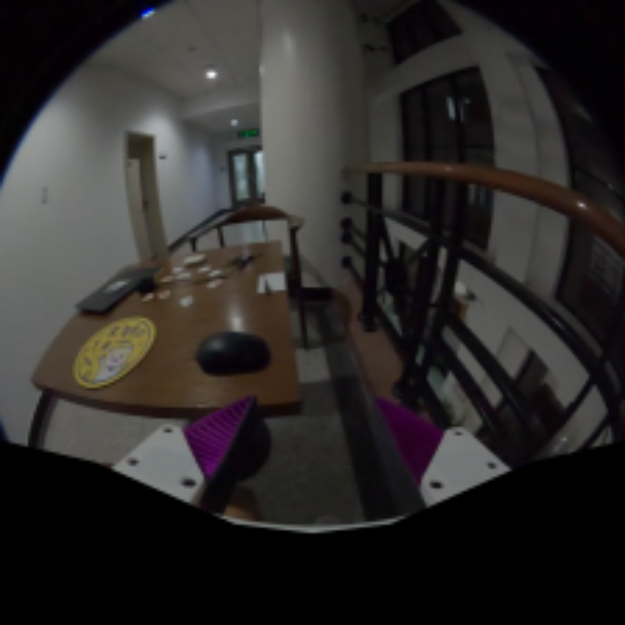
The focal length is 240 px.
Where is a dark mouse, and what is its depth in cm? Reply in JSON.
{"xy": [235, 352], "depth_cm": 32.4}
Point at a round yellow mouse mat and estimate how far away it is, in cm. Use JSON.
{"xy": [115, 350], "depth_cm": 35.2}
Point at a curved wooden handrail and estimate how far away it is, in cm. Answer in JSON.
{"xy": [464, 174], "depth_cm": 36.3}
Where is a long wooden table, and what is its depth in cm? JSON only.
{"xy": [168, 358], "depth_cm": 34.6}
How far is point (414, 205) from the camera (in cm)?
506.5
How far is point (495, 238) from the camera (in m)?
2.533
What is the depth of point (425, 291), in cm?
73.1
